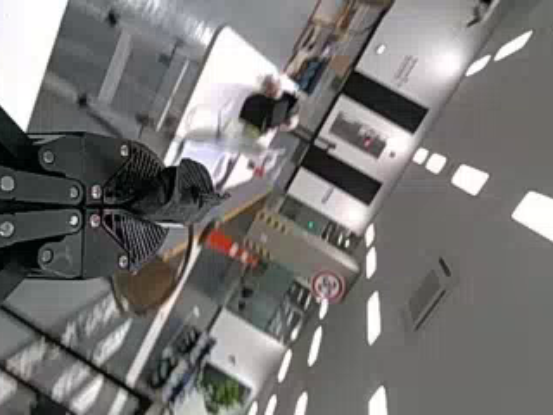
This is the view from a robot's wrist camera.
(1) is pixel <38, 287> nearer to camera compared to pixel <469, 73>
Solution: yes
(2) Could you figure out which of pixel <462, 220> and pixel <458, 395> is farther away?
Solution: pixel <462, 220>
(3) Which is farther out, pixel <484, 180> or pixel <441, 85>?
Solution: pixel <441, 85>
